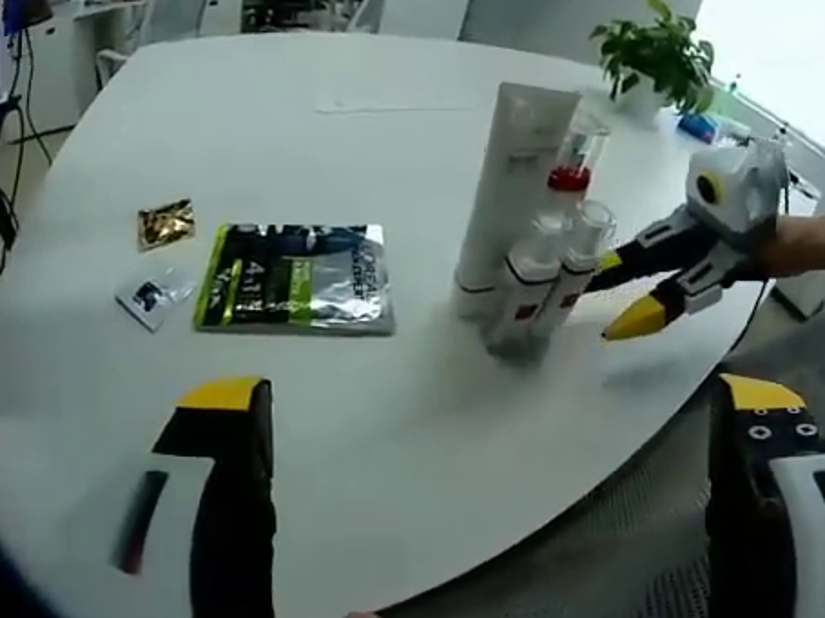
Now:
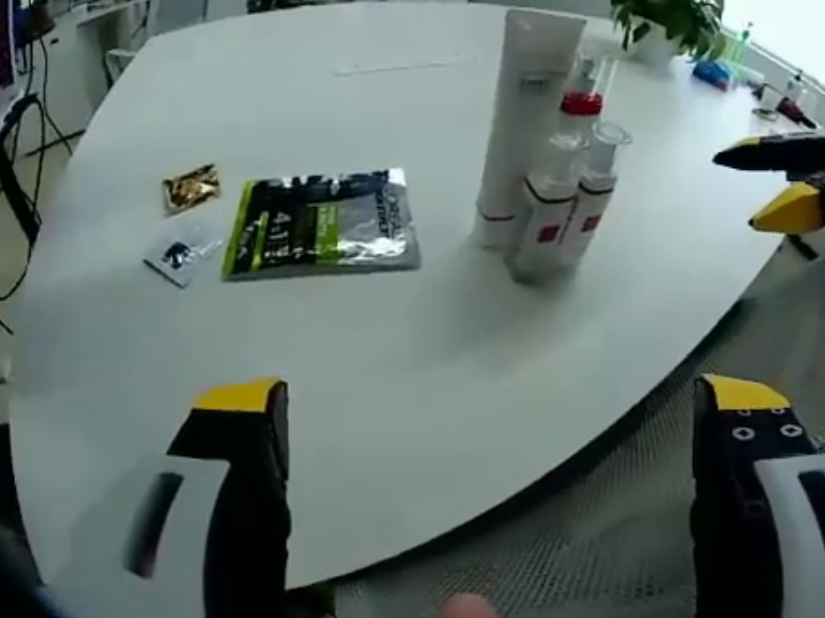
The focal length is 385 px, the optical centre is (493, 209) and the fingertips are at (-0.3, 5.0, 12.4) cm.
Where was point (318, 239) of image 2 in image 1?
[292, 296]
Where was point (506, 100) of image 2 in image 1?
[493, 174]
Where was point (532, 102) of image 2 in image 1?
[519, 179]
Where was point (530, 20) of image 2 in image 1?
[524, 95]
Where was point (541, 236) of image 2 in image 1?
[518, 313]
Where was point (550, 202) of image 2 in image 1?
[529, 283]
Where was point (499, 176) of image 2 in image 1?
[479, 249]
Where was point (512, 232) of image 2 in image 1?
[489, 304]
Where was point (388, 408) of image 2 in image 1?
[360, 477]
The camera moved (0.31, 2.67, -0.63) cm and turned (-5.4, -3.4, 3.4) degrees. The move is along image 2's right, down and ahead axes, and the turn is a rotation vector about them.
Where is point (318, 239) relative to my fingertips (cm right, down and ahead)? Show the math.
Match in image 1: (292, 296)
Lens distortion: too large to triangulate
Estimated depth ~ 28.5 cm
Right of the camera ~ -13.9 cm
Down from the camera ~ 2.4 cm
From the fingertips = (right, down, depth) - fingertips = (-13.9, 2.4, 28.5) - (-0.3, 5.0, 12.4) = (-13.6, -2.6, 16.1) cm
If I closed now, would that point be between the fingertips? no
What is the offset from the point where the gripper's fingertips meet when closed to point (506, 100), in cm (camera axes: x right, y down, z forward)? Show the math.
Match in image 1: (493, 174)
Lens distortion: too large to triangulate
Estimated depth ~ 23.7 cm
Right of the camera ~ 0.9 cm
Down from the camera ~ -6.9 cm
From the fingertips = (right, down, depth) - fingertips = (0.9, -6.9, 23.7) - (-0.3, 5.0, 12.4) = (1.2, -11.9, 11.3) cm
If I closed now, would that point be between the fingertips? no
